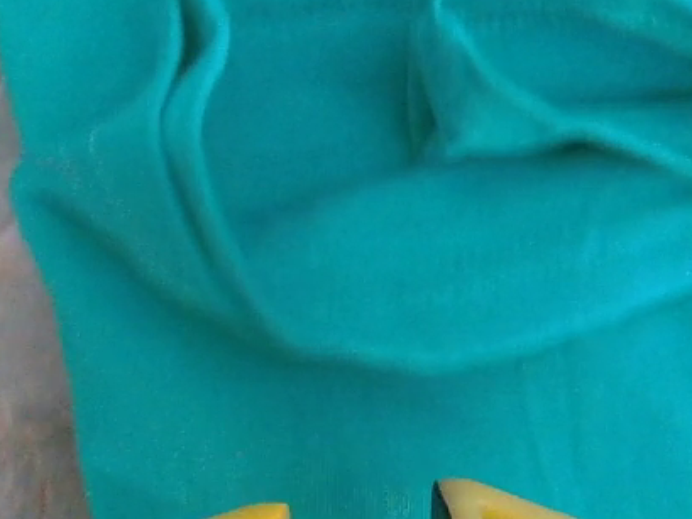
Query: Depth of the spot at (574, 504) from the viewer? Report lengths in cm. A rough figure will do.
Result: 12 cm from the camera.
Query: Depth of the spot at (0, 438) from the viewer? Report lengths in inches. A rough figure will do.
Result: Looks like 5 in.
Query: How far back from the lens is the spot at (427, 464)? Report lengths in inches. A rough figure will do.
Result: Roughly 5 in.
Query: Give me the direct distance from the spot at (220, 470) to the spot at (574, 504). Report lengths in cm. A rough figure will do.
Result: Estimated: 7 cm.
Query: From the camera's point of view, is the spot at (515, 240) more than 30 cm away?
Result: no
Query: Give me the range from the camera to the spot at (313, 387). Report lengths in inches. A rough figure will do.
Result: 5 in from the camera.
